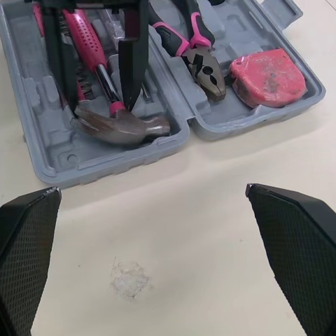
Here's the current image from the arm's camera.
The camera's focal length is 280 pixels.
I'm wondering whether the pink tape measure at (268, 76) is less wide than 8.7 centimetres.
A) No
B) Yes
B)
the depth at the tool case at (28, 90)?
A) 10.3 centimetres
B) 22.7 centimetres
B)
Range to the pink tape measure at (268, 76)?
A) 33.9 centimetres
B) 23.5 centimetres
B)
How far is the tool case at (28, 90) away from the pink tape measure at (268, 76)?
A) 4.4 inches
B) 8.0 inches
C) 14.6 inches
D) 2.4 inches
B)
